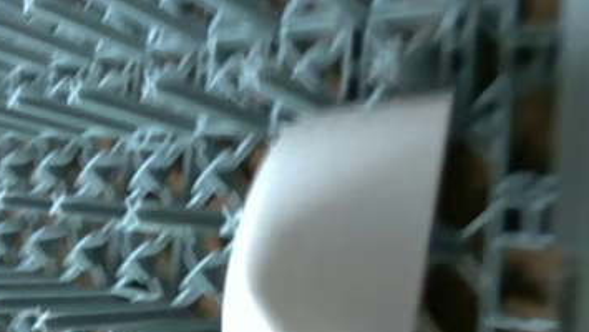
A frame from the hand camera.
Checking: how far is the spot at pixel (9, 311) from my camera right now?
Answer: Looks like 10.7 inches.
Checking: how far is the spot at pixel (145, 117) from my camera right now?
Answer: Looks like 12.3 inches.
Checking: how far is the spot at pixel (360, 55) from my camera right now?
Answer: Looks like 10.1 inches.
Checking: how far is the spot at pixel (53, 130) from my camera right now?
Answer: Looks like 14.9 inches.
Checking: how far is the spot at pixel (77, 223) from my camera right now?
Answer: Looks like 13.8 inches.
